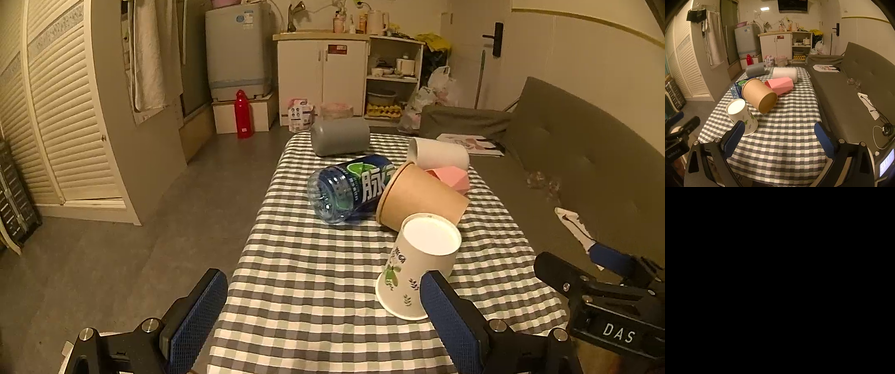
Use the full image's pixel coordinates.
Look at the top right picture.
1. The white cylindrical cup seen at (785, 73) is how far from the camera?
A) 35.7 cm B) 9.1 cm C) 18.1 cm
A) 35.7 cm
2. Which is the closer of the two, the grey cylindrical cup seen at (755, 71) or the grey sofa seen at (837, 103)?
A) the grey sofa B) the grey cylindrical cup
B) the grey cylindrical cup
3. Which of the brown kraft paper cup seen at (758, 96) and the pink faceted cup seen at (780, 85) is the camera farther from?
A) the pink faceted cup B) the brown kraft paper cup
A) the pink faceted cup
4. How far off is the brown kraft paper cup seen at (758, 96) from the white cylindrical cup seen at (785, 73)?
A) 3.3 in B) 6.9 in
B) 6.9 in
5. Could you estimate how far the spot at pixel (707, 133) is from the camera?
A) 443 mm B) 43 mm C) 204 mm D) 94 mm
C) 204 mm
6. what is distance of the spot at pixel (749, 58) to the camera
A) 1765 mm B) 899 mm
A) 1765 mm
